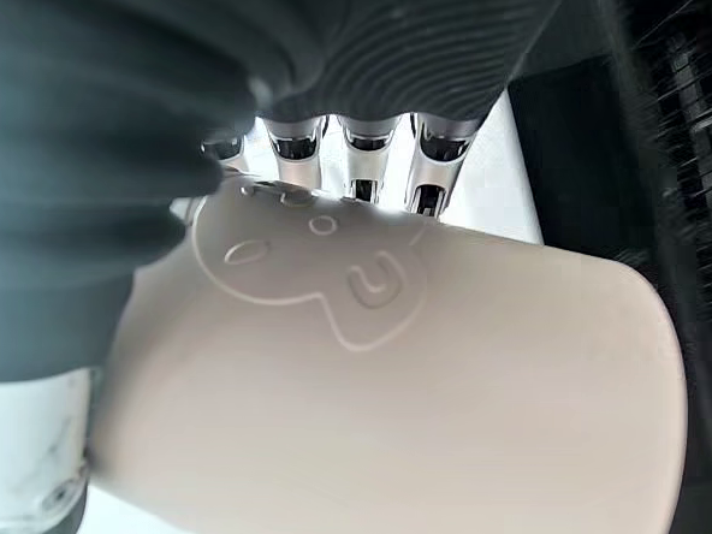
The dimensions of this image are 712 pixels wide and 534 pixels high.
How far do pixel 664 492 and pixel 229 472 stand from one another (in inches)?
3.12

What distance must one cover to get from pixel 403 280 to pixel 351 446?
0.035 m

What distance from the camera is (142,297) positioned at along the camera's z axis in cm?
8.2

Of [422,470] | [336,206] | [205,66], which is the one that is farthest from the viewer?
[336,206]

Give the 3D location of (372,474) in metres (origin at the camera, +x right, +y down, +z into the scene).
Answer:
(0.003, 0.039, 0.069)

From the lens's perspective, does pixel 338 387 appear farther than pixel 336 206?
No

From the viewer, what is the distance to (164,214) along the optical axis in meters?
0.061

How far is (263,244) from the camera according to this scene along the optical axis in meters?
0.087

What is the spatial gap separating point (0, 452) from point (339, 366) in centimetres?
6.0

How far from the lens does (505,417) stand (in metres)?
0.072

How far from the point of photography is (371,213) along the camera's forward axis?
9.3 cm

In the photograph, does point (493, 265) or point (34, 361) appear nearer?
point (34, 361)

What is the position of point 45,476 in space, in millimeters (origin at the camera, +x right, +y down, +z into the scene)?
(-57, 39, 64)

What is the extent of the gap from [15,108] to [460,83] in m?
0.075

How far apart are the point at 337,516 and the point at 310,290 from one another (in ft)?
0.144

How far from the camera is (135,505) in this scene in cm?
7.8

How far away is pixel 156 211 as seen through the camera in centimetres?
6.0

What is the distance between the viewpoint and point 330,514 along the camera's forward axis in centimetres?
6.8

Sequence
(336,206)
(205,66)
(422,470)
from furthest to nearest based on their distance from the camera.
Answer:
(336,206) → (422,470) → (205,66)

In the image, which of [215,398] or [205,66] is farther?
[215,398]

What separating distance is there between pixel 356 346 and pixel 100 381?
0.178ft

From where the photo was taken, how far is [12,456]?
59 millimetres

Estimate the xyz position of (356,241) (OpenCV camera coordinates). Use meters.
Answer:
(0.000, -0.006, 0.088)
